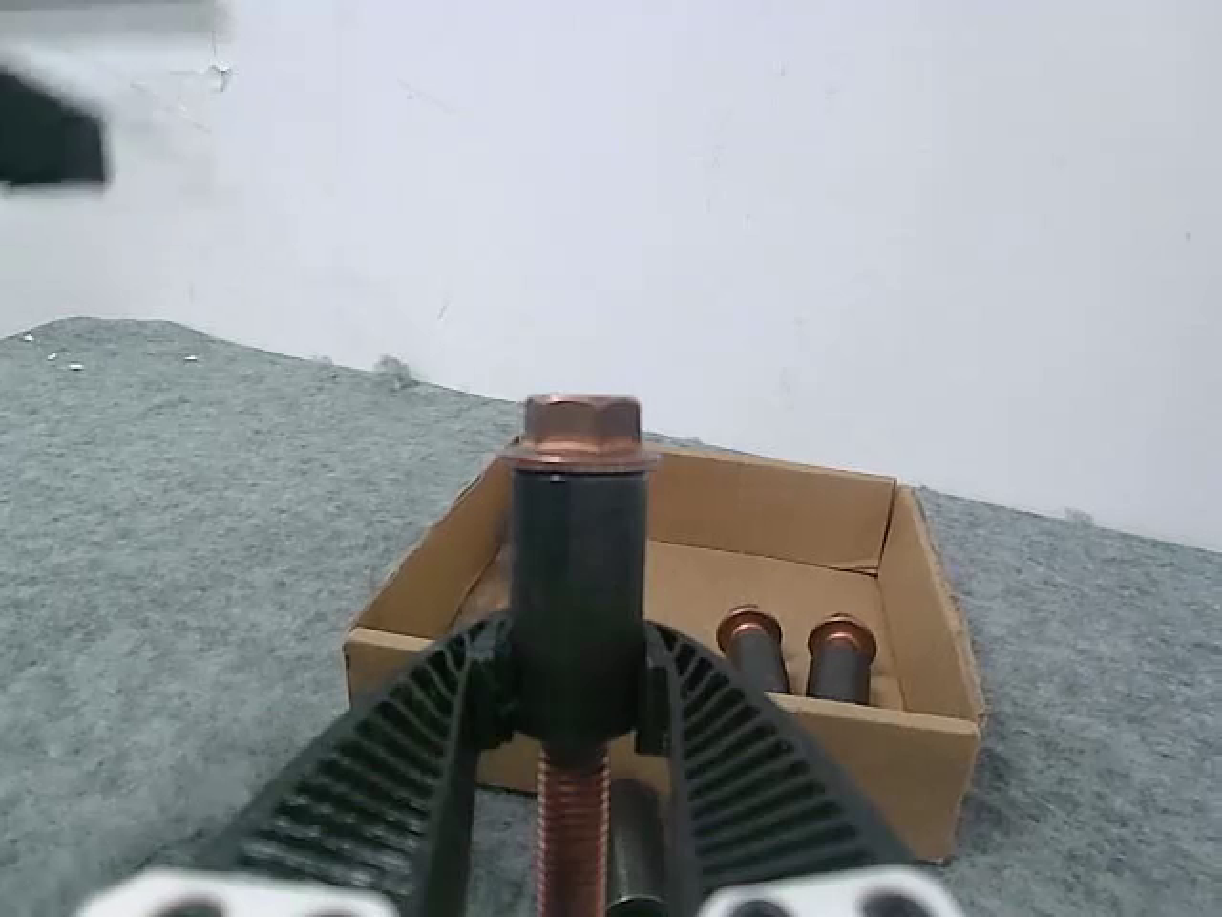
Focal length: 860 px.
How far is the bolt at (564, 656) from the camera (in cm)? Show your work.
Real size: about 1.6 cm
Opposite edges: (518, 656), (640, 656)
Size in the image = 640 - 518 = 122 px
Depth = focal length * real size / size in the image = 860 * 1.6 / 122 = 11.3 cm
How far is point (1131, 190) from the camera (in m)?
0.376
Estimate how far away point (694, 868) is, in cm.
8.1
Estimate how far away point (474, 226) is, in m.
0.502
